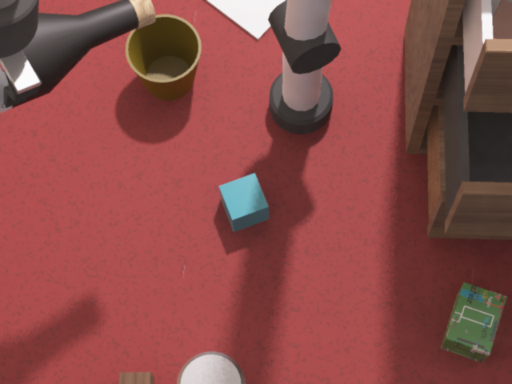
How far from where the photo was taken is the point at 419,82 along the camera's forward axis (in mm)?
1189

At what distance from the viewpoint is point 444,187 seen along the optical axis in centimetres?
117.7

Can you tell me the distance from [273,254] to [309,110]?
16.7cm

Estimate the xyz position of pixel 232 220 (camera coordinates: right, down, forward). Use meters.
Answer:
(-0.025, 0.031, 1.241)

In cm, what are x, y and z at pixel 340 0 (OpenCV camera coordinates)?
(10.1, -23.0, 137.8)

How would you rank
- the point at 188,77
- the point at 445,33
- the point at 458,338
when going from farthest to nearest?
the point at 188,77 > the point at 458,338 > the point at 445,33

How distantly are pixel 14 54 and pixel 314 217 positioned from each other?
477 millimetres

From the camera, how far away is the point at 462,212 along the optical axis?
1056 mm

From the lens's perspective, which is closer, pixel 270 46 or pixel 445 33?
pixel 445 33

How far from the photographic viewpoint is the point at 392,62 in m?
1.348

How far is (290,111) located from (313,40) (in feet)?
0.559

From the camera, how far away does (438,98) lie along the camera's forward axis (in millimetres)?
1170

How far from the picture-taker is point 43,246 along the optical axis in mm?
1277

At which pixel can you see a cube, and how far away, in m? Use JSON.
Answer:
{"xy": [244, 202], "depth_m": 1.246}

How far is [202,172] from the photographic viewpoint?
130.4cm

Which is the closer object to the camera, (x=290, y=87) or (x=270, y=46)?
(x=290, y=87)

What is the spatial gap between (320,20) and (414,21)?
19.3 cm

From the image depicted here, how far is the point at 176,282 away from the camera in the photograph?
1.260 metres
